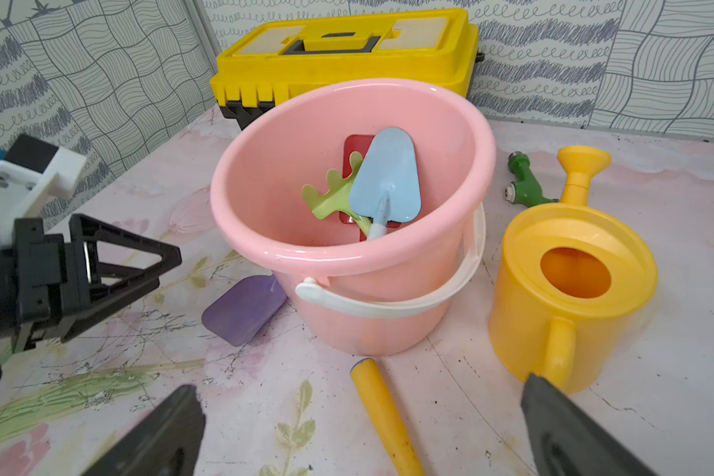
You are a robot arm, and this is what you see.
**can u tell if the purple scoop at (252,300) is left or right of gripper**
left

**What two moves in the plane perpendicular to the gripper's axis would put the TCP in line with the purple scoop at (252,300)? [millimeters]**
125 millimeters to the left, 181 millimeters down

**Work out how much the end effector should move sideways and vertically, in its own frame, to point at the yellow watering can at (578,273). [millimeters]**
161 millimeters to the right, 66 millimeters down

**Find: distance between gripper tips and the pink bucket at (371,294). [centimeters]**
approximately 12.8 centimeters

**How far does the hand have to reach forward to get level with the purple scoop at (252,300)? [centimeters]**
approximately 24.5 centimeters

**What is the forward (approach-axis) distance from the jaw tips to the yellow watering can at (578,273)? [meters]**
approximately 0.144 meters

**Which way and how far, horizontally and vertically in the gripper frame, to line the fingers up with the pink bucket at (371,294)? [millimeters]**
7 millimeters to the right, 60 millimeters down

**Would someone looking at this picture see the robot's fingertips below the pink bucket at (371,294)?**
yes

